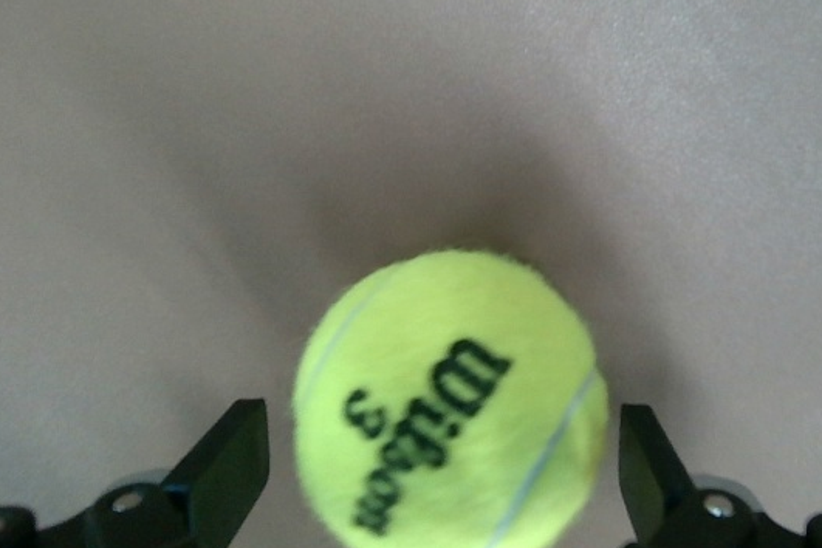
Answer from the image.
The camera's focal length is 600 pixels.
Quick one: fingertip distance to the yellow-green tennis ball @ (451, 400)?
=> Distance is 2.1 in.
